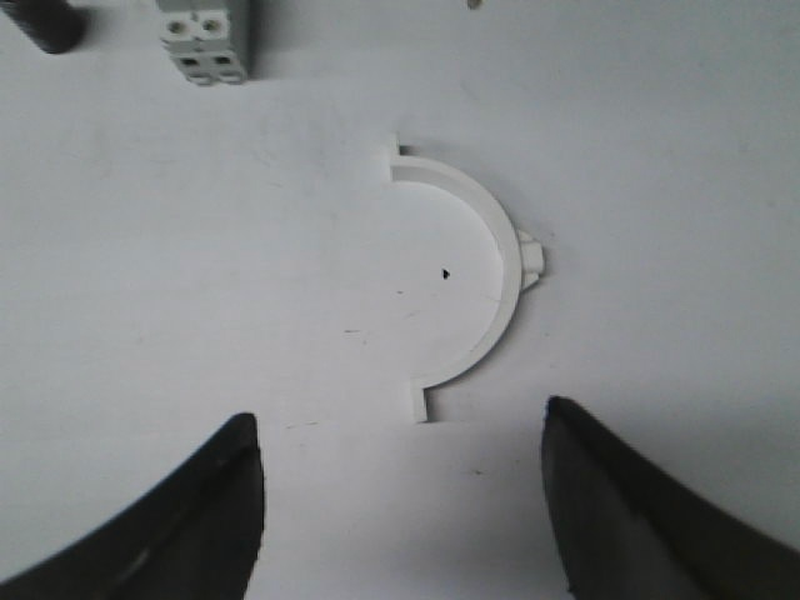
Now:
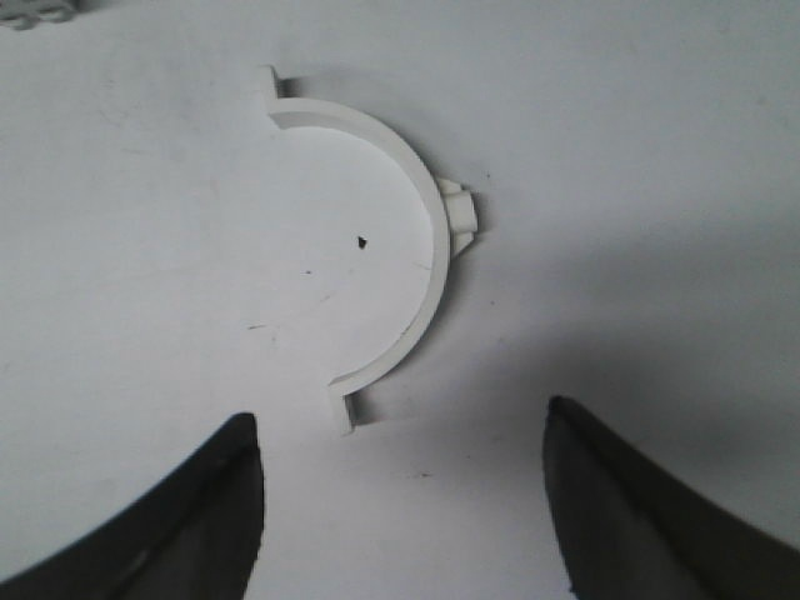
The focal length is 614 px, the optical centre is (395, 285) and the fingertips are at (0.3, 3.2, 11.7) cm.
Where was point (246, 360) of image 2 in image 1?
[339, 357]
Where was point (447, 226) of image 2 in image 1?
[521, 265]
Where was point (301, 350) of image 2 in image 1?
[386, 354]
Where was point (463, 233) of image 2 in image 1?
[531, 272]
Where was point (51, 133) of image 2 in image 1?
[212, 163]
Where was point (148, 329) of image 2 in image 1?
[261, 323]
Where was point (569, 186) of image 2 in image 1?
[617, 250]
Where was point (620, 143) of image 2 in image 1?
[659, 221]
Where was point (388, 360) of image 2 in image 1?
[456, 368]
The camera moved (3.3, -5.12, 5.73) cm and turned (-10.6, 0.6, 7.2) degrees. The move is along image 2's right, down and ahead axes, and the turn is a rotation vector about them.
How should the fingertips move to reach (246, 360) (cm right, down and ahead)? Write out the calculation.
Same point in image 1: (339, 357)
Lens distortion: small
Without the rotation = (339, 357) rotated by (10.6, -0.6, -7.2) degrees = (335, 250)
Disparity in y = 250 - 360 = -110 px
Pixels from centre = 250 - 285 = -35 px
Depth = (focal length * move down - pixels from centre * move ahead) / disparity = (614 * (-5.12) - (-35) * 5.73) / (-110) = (-3143.68 - (-200.55)) / (-110) = -2943.13 / (-110) = 26.8 cm
Right of the camera = (x - centre x) * depth / focal length = (246 - 395) * 26.8 / 614 = -6.5 cm
Down from the camera = (y - centre y) * depth / focal length = (360 - 285) * 26.8 / 614 = 3.3 cm
From the fingertips = (right, down, depth) - fingertips = (-6.5, 3.3, 26.8) - (0.3, 3.2, 11.7) = (-6.8, 0.1, 15.1) cm
Between the fingers? no
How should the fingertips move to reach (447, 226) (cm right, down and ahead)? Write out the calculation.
Same point in image 1: (521, 265)
Lens distortion: small
Without the rotation = (521, 265) rotated by (10.6, -0.6, -7.2) degrees = (507, 134)
Disparity in y = 134 - 226 = -92 px
Pixels from centre = 134 - 285 = -151 px
Depth = (focal length * move down - pixels from centre * move ahead) / disparity = (614 * (-5.12) - (-151) * 5.73) / (-92) = (-3143.68 - (-865.23)) / (-92) = -2278.45 / (-92) = 24.8 cm
Right of the camera = (x - centre x) * depth / focal length = (447 - 395) * 24.8 / 614 = 2.1 cm
Down from the camera = (y - centre y) * depth / focal length = (226 - 285) * 24.8 / 614 = -2.4 cm
From the fingertips = (right, down, depth) - fingertips = (2.1, -2.4, 24.8) - (0.3, 3.2, 11.7) = (1.8, -5.6, 13.1) cm
Between the fingers? no
